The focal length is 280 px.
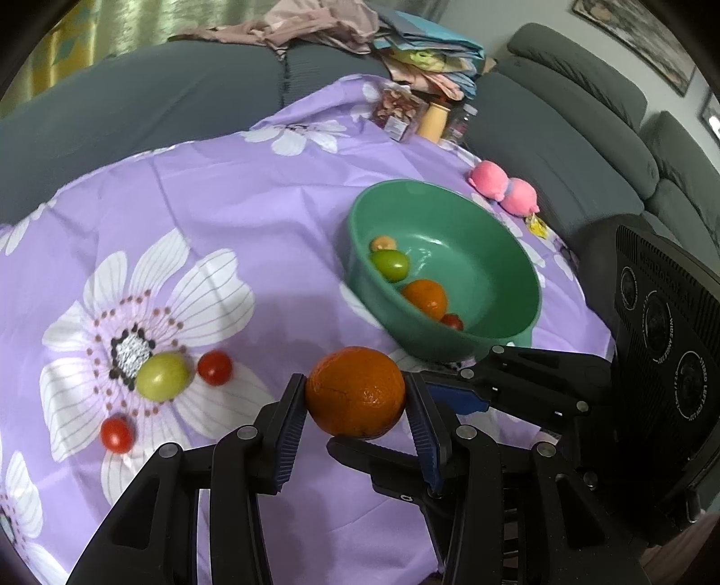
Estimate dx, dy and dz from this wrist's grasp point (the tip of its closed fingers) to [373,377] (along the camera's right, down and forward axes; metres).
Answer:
(0.006, -0.008, -0.028)

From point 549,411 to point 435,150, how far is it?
68.5 centimetres

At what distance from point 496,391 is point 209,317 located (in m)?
0.210

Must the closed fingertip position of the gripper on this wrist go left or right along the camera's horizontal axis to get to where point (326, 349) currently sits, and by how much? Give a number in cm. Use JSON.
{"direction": "left", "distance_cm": 2.5}

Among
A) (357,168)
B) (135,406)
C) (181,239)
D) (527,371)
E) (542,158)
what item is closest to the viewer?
(527,371)

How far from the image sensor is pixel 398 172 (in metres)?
0.430

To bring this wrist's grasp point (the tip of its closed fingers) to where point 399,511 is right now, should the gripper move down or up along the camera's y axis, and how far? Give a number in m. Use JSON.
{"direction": "down", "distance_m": 0.109}

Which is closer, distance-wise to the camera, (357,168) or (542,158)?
(357,168)

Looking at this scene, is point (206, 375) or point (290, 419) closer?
point (290, 419)

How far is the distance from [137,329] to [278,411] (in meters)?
0.173

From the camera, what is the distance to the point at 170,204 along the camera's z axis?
0.266 meters

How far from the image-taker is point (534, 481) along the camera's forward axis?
0.054 metres

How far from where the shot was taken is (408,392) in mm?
107

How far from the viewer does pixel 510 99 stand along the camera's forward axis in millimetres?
553

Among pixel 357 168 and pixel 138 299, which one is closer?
pixel 138 299

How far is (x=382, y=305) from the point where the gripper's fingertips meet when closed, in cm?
9.0

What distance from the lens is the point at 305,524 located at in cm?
14.5

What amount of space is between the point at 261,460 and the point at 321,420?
3.6 cm

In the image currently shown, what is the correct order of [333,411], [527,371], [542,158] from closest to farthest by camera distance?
[333,411] → [527,371] → [542,158]

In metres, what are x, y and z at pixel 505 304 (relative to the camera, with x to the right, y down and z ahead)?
(0.166, -0.004, 0.282)

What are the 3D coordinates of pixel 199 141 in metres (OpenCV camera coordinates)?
(-0.304, -0.318, 0.392)

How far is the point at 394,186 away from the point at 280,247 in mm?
138

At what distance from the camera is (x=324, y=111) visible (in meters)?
0.487

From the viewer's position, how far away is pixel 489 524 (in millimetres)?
42

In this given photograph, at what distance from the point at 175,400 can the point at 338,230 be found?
0.246 metres

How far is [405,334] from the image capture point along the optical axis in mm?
209

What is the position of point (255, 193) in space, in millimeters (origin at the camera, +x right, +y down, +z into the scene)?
(-129, -143, 308)
